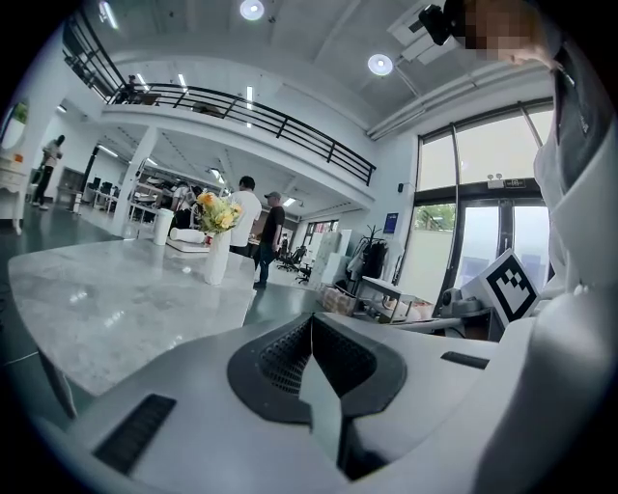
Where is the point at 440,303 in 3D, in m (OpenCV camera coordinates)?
(2.089, 0.963, 1.780)

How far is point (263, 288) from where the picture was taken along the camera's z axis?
107.82 inches

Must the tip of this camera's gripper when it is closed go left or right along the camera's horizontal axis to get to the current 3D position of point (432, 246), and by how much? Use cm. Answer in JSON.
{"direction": "right", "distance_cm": 231.9}

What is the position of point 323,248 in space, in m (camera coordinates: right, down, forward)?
(0.414, 0.147, 4.413)

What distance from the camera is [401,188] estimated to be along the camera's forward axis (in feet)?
9.297

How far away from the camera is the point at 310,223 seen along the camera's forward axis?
5.706 metres

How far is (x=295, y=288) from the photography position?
11.806 ft

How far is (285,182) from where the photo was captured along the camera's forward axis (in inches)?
160.81

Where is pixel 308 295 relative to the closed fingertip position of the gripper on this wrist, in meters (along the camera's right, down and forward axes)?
(-0.050, 1.128, 3.080)

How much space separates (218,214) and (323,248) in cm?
411.3

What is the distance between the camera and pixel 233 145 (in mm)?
2411

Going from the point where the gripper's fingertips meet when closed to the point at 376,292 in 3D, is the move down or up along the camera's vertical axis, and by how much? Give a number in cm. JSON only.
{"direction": "down", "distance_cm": 79.2}

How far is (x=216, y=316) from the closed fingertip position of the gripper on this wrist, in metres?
0.337

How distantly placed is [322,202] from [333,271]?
266.9 centimetres

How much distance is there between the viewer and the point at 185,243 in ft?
2.629

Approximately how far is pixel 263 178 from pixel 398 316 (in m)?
4.683

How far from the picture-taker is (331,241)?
417.4cm

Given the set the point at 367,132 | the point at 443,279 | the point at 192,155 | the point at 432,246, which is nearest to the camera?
the point at 443,279

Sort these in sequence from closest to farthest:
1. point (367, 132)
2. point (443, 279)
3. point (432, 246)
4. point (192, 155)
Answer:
1. point (443, 279)
2. point (432, 246)
3. point (192, 155)
4. point (367, 132)

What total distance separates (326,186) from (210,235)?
2891 mm

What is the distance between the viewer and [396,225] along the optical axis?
9.226 ft

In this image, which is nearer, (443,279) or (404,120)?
(443,279)

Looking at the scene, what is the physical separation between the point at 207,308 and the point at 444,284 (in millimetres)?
2918

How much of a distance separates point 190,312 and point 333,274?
3369 mm

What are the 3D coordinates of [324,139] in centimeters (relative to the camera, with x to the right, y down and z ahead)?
(37.3, -267.6, 326.7)

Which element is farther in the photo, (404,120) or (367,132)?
(367,132)

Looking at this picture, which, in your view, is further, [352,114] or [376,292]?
[352,114]
